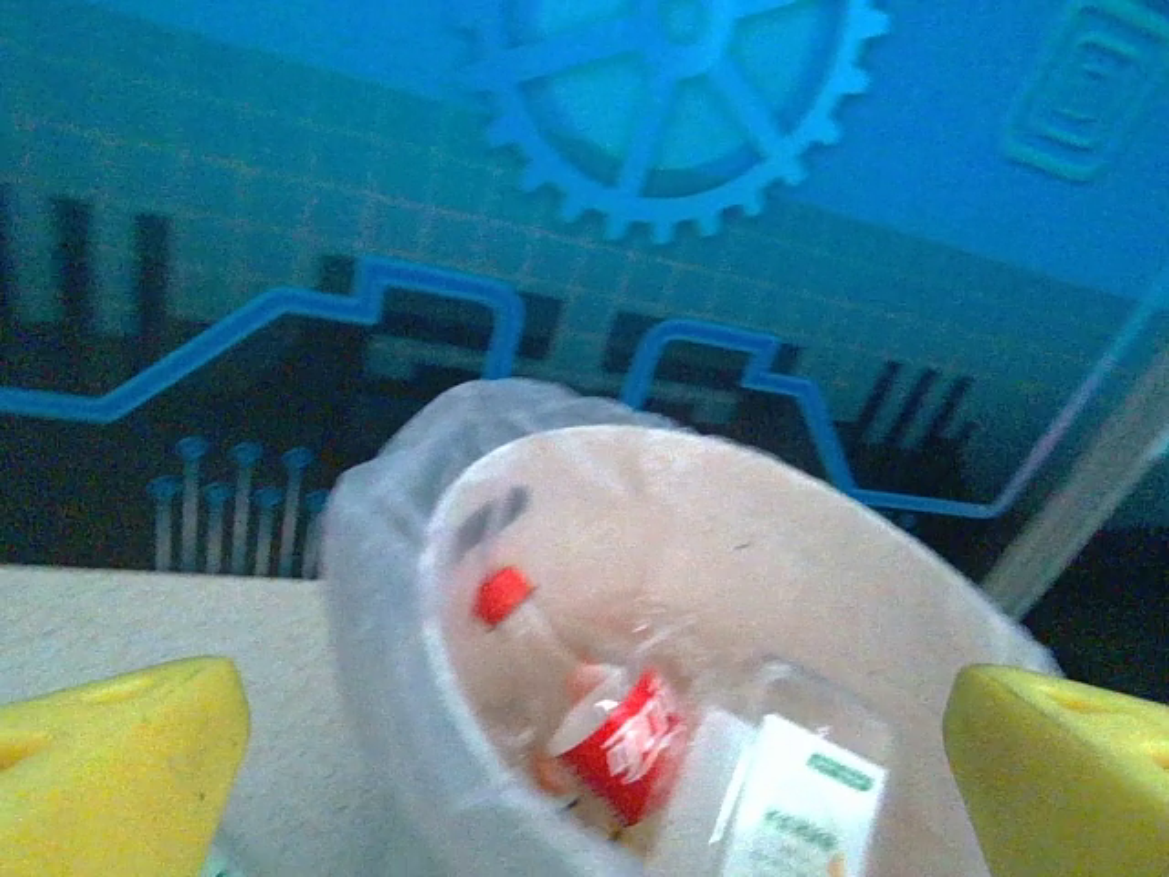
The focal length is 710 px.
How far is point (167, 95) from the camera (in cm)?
40.3
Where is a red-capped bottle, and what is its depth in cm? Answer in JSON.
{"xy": [614, 731], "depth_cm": 31.8}
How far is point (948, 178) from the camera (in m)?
0.546
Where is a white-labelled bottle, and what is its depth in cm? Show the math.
Position in the image: (800, 804)
Endpoints: (687, 759), (877, 820)
Span in pixels = √((877 - 687)² + (820 - 759)²) = 200 px
Actual span ≈ 7.7 cm
Distance from the camera = focal length · actual span / span in pixels = 710 · 7.7 / 200 = 27.3 cm
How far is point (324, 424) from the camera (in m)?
0.539
